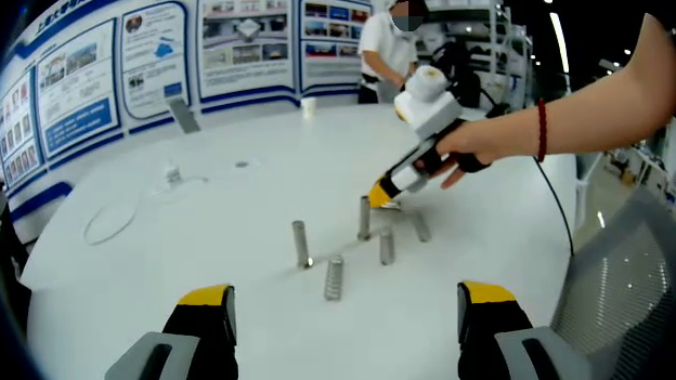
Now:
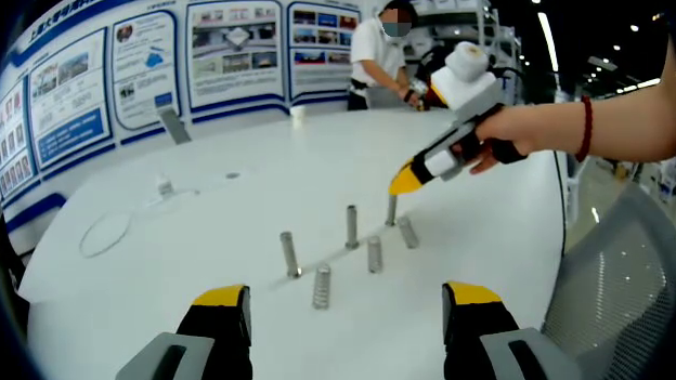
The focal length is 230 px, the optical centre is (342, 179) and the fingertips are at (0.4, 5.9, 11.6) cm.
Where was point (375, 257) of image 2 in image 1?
[387, 249]
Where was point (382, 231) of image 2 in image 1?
[394, 223]
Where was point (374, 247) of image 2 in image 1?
[386, 239]
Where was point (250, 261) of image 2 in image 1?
[257, 253]
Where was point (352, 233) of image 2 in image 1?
[365, 224]
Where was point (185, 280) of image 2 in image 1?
[190, 270]
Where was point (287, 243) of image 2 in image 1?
[299, 232]
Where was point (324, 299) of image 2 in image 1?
[336, 290]
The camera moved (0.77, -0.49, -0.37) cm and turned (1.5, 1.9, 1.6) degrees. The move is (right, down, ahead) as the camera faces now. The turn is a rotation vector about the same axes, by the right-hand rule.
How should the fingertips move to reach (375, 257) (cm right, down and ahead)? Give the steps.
Match in image 1: (387, 249)
Lens distortion: small
Without the rotation = (387, 249) rotated by (-1.5, -1.9, -1.6) degrees = (381, 254)
Parallax in x = 381 − 375 = 6 px, too small to triangulate
Depth by eye ≈ 25.7 cm
Right of the camera ≈ 3.9 cm
Down from the camera ≈ 9.1 cm
Offset = (right, down, depth) − fingertips = (3.9, 9.1, 25.7) − (0.4, 5.9, 11.6) = (3.5, 3.2, 14.1) cm
Is that point where the fingertips would close? no
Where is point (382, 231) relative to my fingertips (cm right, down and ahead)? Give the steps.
Match in image 1: (394, 223)
Lens distortion: small
Without the rotation = (394, 223) rotated by (-1.5, -1.9, -1.6) degrees = (388, 228)
Parallax in x = 388 − 382 = 6 px, too small to triangulate
Depth by eye ≈ 31.4 cm
Right of the camera ≈ 5.7 cm
Down from the camera ≈ 7.3 cm
Offset = (right, down, depth) − fingertips = (5.7, 7.3, 31.4) − (0.4, 5.9, 11.6) = (5.3, 1.4, 19.8) cm
Is that point where the fingertips would close? no
